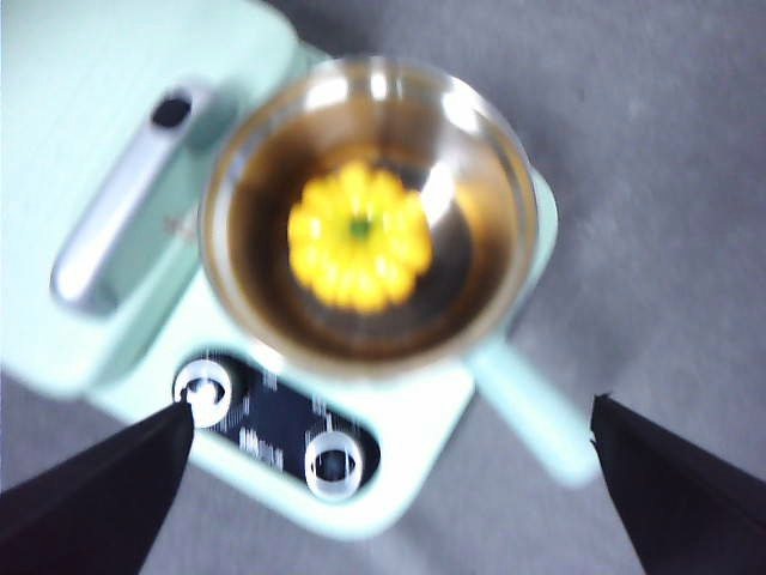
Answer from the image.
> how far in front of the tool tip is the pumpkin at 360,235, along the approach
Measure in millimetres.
Estimated 165 mm.
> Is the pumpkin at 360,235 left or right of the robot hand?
Left for the pumpkin at 360,235.
